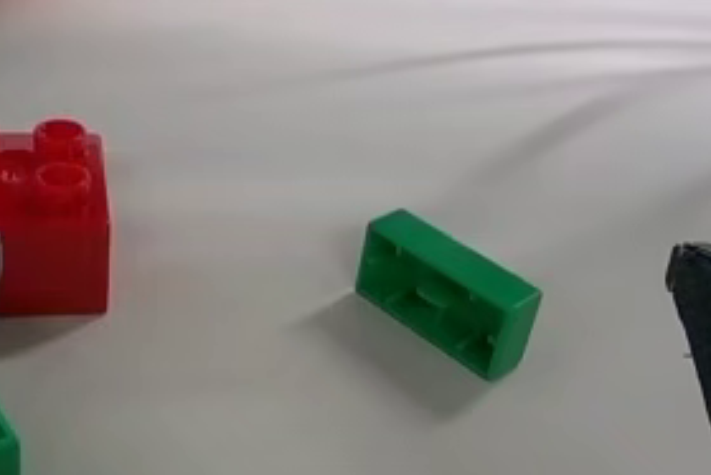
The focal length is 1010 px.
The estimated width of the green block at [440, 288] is 19 millimeters.
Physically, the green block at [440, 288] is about 35 millimeters in length.
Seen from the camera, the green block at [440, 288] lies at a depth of 186 millimeters.
